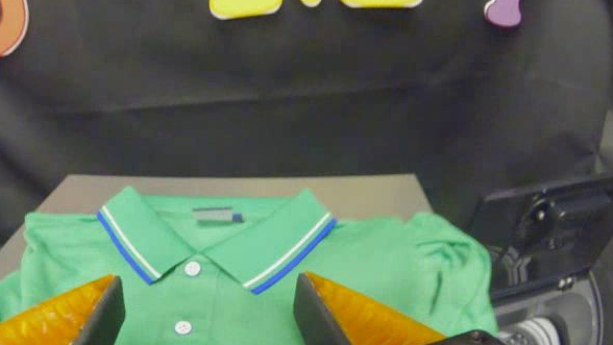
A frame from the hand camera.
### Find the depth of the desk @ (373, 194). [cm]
30.1 centimetres

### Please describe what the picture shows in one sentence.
A green collared shirt with blue and white trim lies on a flat surface in front of a dark cloth backdrop, with orange and black gripper fingers at the lower edge and an open black case to the right.

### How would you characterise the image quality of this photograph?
Slightly soft and low in resolution

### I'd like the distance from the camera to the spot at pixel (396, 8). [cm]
51.1 centimetres

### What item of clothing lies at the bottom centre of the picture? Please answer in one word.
Shirt

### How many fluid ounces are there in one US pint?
There are 16 US fluid ounces in one US pint.

